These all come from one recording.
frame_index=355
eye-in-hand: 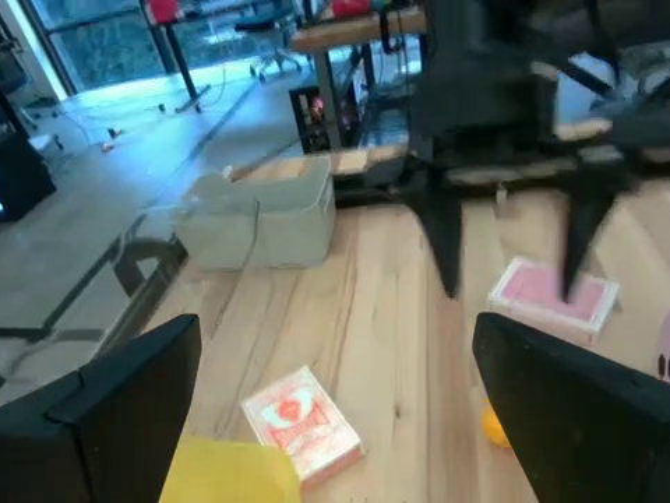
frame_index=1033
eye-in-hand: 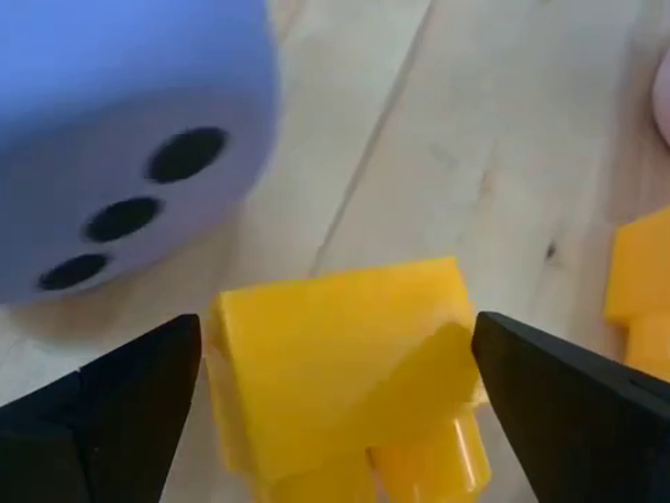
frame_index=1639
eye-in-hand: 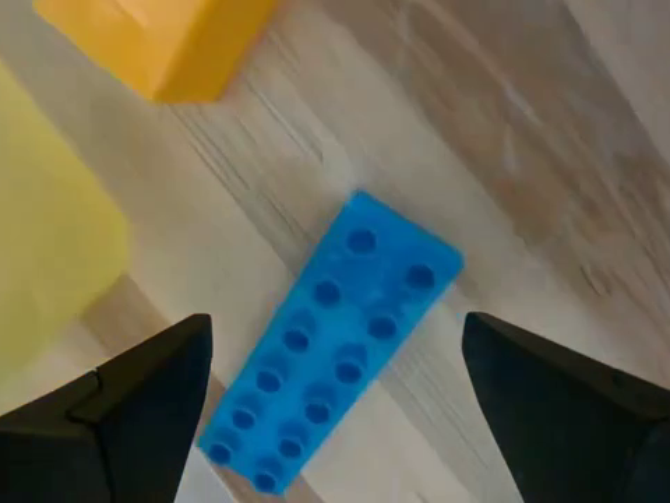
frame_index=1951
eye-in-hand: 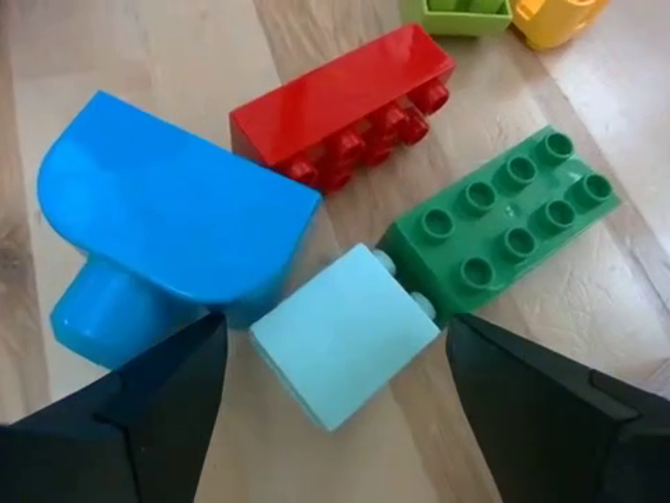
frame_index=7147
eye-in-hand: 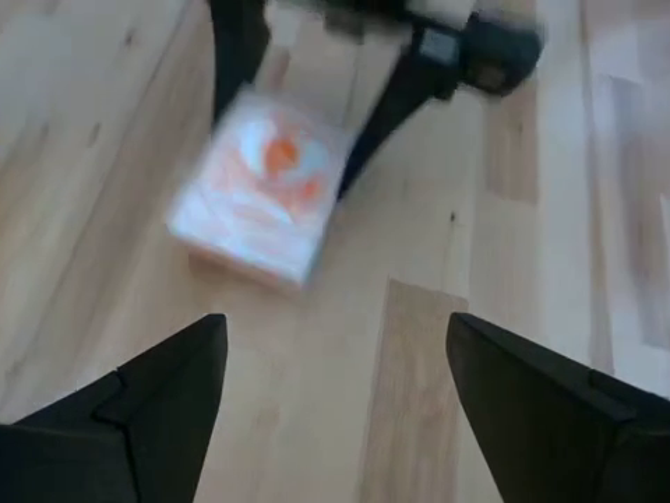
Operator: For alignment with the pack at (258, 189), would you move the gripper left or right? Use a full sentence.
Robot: To line up with the pack at (258, 189), the gripper must shift left.
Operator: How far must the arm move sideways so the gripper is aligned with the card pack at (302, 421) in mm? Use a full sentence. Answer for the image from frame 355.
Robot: The left/right gap between the gripper fingers and the card pack at (302, 421) measures 11 mm to the left.
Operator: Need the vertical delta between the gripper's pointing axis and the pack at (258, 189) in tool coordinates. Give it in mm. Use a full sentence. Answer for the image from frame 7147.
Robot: Measured in the wrist cam image, the pack at (258, 189)'s vertical distance from the end effector's aim line is 11 mm up.
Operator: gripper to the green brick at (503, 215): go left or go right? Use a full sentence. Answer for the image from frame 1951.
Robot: The green brick at (503, 215) is positioned to the gripper's right.
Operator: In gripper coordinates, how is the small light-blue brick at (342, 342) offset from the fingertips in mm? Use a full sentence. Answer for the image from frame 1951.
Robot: The displacement from the fingertips to the small light-blue brick at (342, 342) in the end-effector frame is 0 mm to the left, 3 mm down and 0 mm forward.
